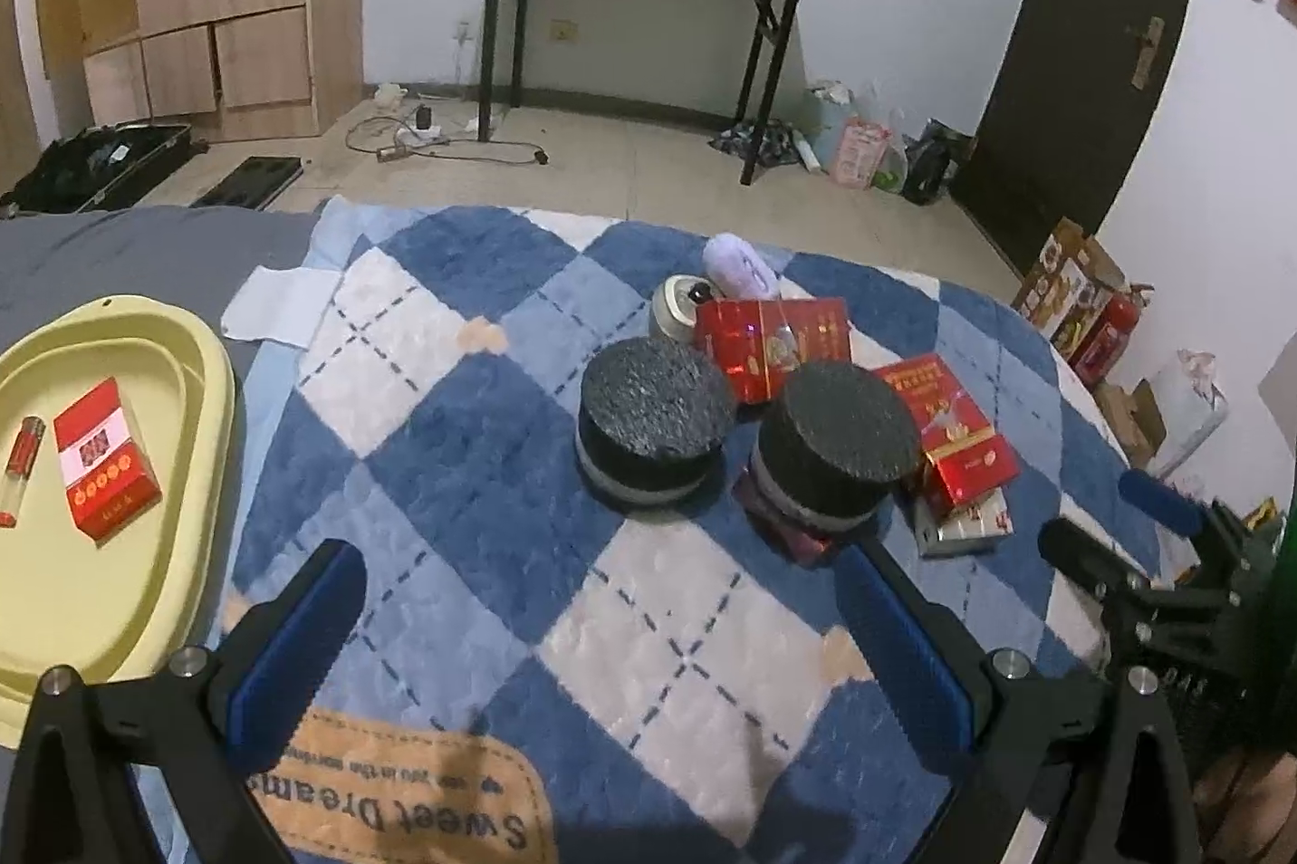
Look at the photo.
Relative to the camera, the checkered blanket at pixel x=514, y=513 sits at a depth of 24.1 centimeters.
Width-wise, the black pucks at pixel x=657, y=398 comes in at 6.3 centimeters.
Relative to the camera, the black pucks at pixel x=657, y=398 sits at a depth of 23.0 centimeters.
